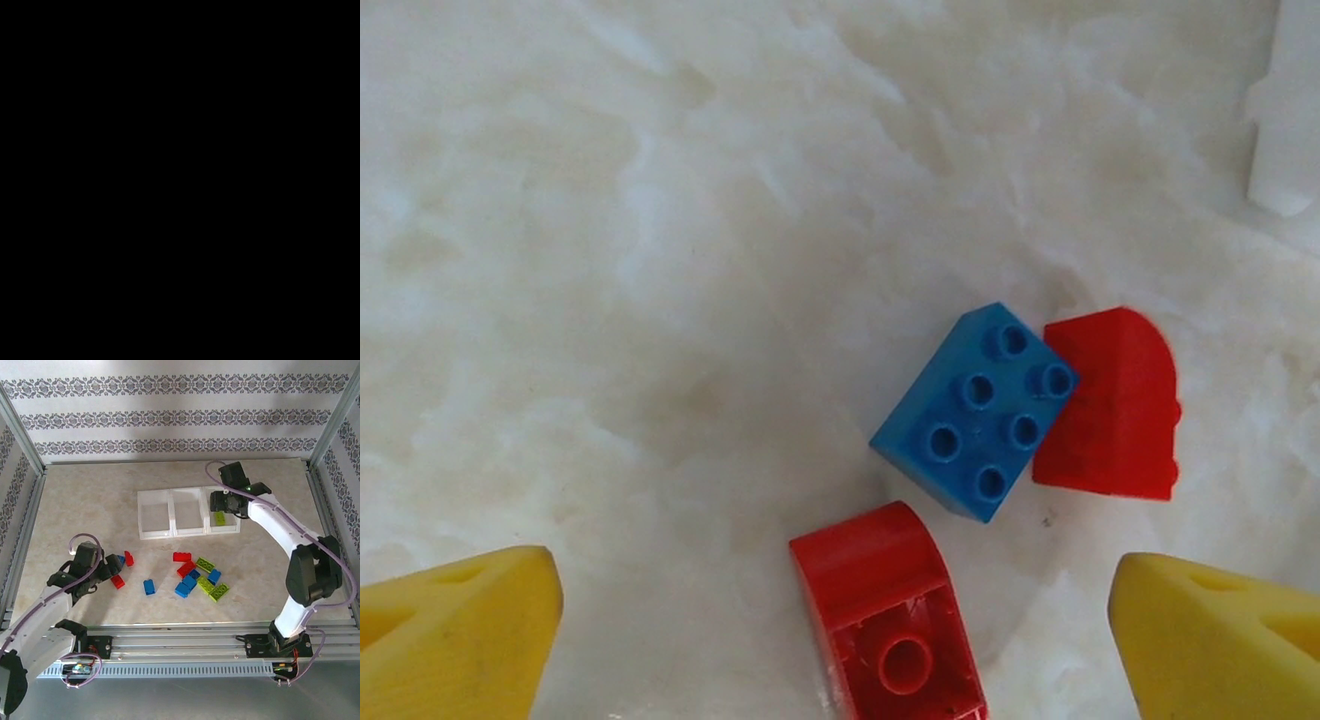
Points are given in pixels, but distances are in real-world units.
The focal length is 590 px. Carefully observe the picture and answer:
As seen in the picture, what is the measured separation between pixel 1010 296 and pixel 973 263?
0.015 m

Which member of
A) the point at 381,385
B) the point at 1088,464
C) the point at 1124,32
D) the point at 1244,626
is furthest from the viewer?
the point at 1124,32

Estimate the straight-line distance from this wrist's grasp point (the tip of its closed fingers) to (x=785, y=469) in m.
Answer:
0.061

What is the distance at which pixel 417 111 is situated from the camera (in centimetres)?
13.7

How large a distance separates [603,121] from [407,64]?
0.044 metres

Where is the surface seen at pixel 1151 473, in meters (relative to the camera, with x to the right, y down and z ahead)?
(0.081, 0.027, 0.148)

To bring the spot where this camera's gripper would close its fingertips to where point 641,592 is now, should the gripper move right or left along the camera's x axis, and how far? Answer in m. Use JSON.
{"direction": "left", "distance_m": 0.046}

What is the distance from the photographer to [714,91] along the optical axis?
15.7cm

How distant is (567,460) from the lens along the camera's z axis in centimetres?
13.9

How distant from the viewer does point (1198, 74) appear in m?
0.204

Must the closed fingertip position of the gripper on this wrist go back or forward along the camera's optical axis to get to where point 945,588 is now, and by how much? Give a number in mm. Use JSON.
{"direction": "forward", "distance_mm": 43}

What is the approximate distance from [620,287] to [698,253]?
0.069ft

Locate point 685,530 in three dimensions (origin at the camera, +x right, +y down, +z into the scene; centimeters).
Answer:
(-3.5, 4.1, 14.5)

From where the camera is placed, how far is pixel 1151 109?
0.646 ft

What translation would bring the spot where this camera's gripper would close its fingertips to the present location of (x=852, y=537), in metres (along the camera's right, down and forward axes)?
(0.005, 0.008, 0.049)

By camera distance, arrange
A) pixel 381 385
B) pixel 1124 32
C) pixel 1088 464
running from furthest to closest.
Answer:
pixel 1124 32 > pixel 1088 464 > pixel 381 385

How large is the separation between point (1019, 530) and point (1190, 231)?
117mm

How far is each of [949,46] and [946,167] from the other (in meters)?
0.038

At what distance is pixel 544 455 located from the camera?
138mm

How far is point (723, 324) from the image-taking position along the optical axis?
152mm

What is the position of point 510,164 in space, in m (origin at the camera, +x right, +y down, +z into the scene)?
(-0.077, -0.048, 0.141)

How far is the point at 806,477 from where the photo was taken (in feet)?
0.505

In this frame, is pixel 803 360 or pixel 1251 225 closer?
pixel 803 360

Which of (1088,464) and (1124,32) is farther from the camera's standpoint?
(1124,32)

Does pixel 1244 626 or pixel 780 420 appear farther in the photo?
pixel 780 420

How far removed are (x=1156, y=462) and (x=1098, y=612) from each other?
5.6cm

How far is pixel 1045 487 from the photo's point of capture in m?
0.173
